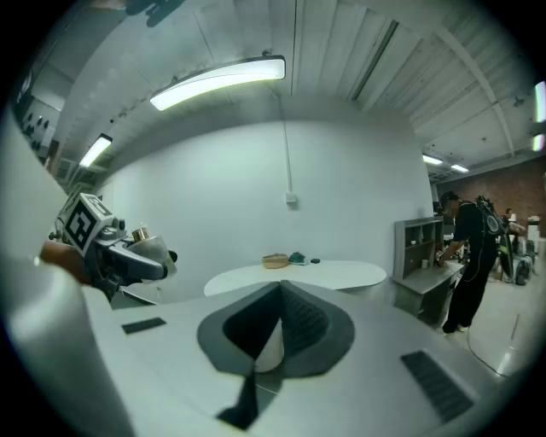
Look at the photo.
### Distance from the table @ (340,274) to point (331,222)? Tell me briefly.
51.6 cm or so.

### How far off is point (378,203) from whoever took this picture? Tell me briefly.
That's 114.3 cm.

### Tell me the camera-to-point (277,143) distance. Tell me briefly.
Looks like 120.5 cm.

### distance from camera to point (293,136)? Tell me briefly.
Roughly 119.9 cm.

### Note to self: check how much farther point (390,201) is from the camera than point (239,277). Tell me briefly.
by 24.7 cm

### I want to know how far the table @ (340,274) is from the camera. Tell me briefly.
The depth is 79.0 cm.

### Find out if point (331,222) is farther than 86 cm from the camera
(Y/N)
Y.

